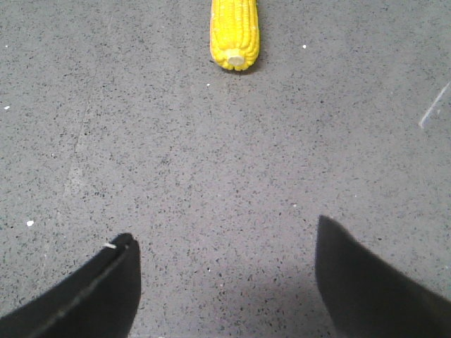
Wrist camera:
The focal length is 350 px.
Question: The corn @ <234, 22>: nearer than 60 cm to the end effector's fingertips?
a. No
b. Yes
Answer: b

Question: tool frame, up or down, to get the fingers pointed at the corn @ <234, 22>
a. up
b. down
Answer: a

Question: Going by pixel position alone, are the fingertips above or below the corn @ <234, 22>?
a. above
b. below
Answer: b

